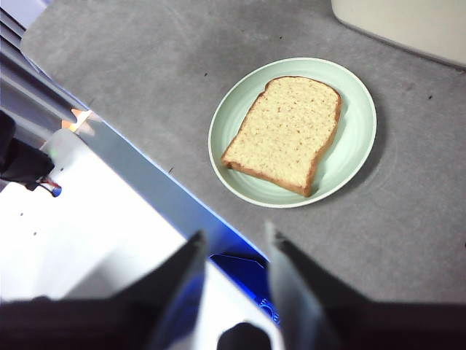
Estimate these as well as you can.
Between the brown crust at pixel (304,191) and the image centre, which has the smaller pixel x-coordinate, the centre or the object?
the centre
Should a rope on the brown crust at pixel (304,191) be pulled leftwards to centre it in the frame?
yes
